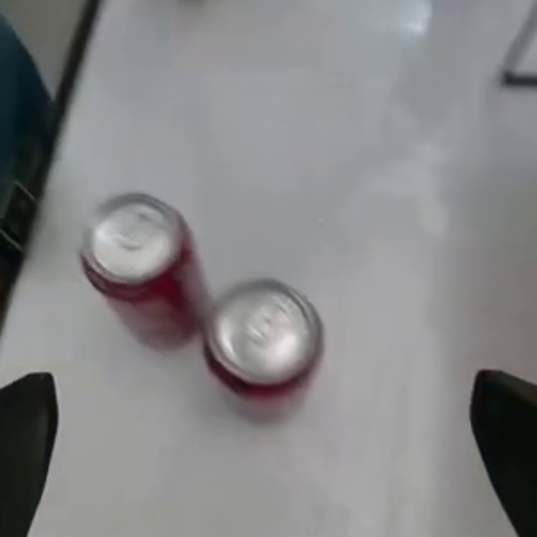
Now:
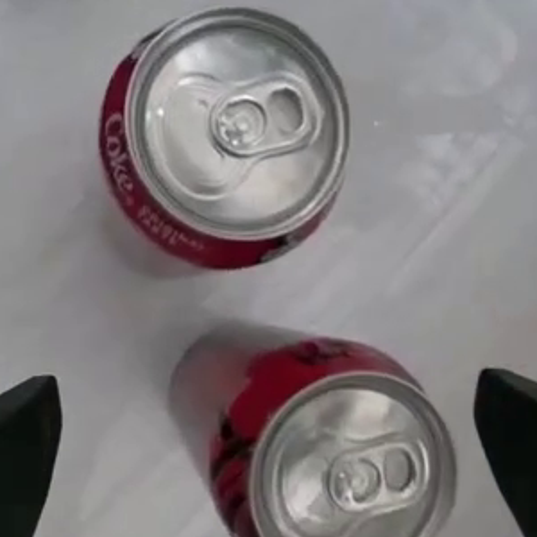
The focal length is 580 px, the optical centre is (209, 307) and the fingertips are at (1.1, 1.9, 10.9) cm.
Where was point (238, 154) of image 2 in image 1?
[139, 247]
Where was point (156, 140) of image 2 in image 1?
[106, 264]
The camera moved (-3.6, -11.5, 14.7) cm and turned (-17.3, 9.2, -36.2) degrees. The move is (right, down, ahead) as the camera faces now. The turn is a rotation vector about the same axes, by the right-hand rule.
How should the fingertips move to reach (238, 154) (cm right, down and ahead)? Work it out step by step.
Match in image 1: (139, 247)
Lens distortion: small
With the camera's turn undone = (139, 247) rotated by (17.3, -9.2, 36.2) degrees = (151, 0)
Parallax in y = 0 - 154 = -154 px
Pixels from centre = 0 - 307 = -307 px
Depth = (focal length * move down - pixels from centre * move ahead) / parallax = (580 * (-11.5) - (-307) * 14.7) / (-154) = (-6670 - (-4512.9)) / (-154) = -2157.1 / (-154) = 14.0 cm
Right of the camera = (x - centre x) * depth / focal length = (238 - 209) * 14.0 / 580 = 0.7 cm
Down from the camera = (y - centre y) * depth / focal length = (154 - 307) * 14.0 / 580 = -3.7 cm
From the fingertips = (right, down, depth) - fingertips = (0.7, -3.7, 14.0) - (1.1, 1.9, 10.9) = (-0.4, -5.6, 3.1) cm
Between the fingers? no
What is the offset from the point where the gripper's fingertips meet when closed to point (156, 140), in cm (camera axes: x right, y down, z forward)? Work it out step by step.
Match in image 1: (106, 264)
Lens distortion: small
With the camera's turn undone = (106, 264) rotated by (17.3, -9.2, 36.2) degrees = (109, -8)
Parallax in y = -8 - 140 = -148 px
Pixels from centre = -8 - 307 = -315 px
Depth = (focal length * move down - pixels from centre * move ahead) / parallax = (580 * (-11.5) - (-315) * 14.7) / (-148) = (-6670 - (-4630.5)) / (-148) = -2039.5 / (-148) = 13.8 cm
Right of the camera = (x - centre x) * depth / focal length = (156 - 209) * 13.8 / 580 = -1.3 cm
Down from the camera = (y - centre y) * depth / focal length = (140 - 307) * 13.8 / 580 = -4.0 cm
From the fingertips = (right, down, depth) - fingertips = (-1.3, -4.0, 13.8) - (1.1, 1.9, 10.9) = (-2.4, -5.9, 2.9) cm
Between the fingers? no
